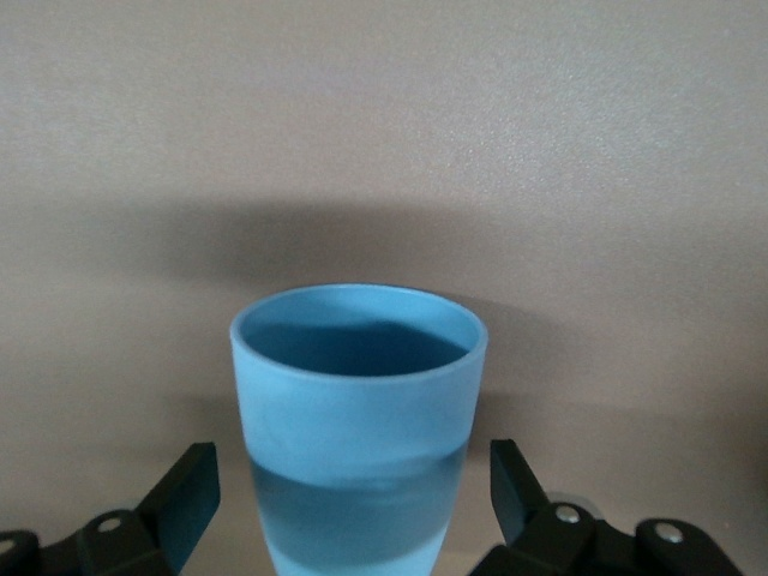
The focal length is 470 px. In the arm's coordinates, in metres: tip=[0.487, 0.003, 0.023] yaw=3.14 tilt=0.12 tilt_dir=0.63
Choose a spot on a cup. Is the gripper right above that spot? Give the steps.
Cup: pixel (353, 471)
Spot straight below the gripper: (356, 458)
Gap right in the picture ~ 0.006 m
Gap up in the picture ~ 0.021 m, after correcting for the viewing angle (in raw pixels, the point is below the landing spot)
Picture right, in the arm's axes = (cos(yaw), sin(yaw)) = (cos(3.14), sin(3.14)) = (-1.000, 0.002)
Picture up, in the arm's axes = (-sin(yaw), cos(yaw)) = (-0.002, -1.000)
Move = gap right * picture right + gap up * picture up = 0.006 * (-1.000, 0.002) + 0.021 * (-0.002, -1.000) = (-0.006, -0.021) m
Target = tip + move = (0.487, 0.003) + (-0.006, -0.021) = (0.481, -0.018) m
Length of the move = sqrt((-0.006)**2 + (-0.021)**2) = 0.022 m
Lined up (within 0.02 m)? 0.022 >= 0.02, so no
